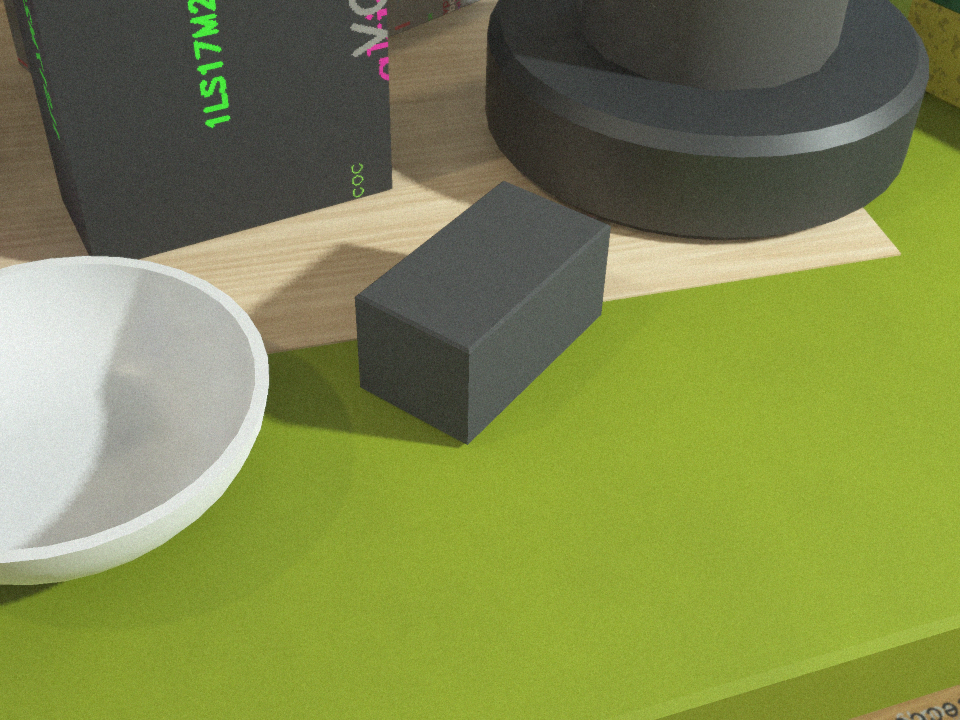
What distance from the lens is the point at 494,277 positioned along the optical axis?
30.1 centimetres

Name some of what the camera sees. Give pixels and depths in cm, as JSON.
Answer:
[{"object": "box", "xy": [481, 309], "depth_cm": 29.2}]

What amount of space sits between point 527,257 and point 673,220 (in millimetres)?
68

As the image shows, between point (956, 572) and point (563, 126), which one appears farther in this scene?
point (563, 126)

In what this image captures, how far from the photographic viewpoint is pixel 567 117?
1.161 ft

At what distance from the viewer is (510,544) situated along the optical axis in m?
0.281

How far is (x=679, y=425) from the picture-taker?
0.310 meters

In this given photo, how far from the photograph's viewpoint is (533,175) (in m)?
0.377

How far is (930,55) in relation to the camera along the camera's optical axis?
42.0cm

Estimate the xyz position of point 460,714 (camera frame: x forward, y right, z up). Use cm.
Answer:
(24.9, -0.4, -7.0)

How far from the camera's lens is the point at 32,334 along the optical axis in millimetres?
308

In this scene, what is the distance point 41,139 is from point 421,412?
0.175 metres

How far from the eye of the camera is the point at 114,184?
1.095 feet

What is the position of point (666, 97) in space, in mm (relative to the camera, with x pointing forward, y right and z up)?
(356, 53, 74)

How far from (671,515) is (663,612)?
27 mm

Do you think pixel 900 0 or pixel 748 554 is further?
pixel 900 0

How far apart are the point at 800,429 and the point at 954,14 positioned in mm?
179

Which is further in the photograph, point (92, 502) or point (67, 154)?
point (67, 154)
